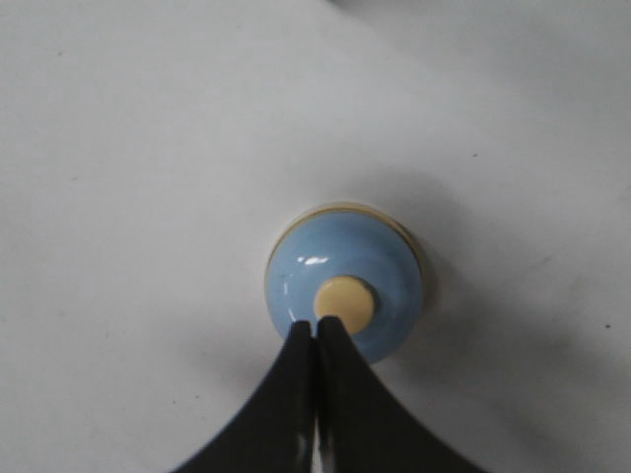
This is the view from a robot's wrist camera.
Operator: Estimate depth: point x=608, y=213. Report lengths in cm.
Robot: 19.6 cm
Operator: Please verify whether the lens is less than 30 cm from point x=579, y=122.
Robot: yes
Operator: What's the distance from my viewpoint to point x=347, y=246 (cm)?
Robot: 16.8 cm
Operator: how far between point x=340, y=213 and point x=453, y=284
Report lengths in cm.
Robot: 6.1 cm
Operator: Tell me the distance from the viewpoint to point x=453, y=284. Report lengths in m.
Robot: 0.202 m
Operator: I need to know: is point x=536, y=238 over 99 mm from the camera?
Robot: yes
